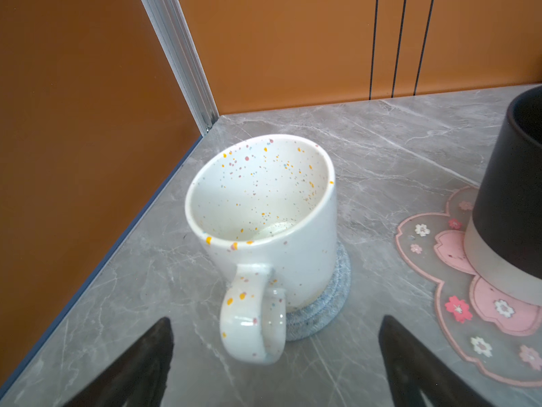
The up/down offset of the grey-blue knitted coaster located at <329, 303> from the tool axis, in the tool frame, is 5 cm down.
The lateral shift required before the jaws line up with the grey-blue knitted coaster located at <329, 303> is 4 cm right.
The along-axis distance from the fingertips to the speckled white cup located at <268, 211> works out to 12 cm.
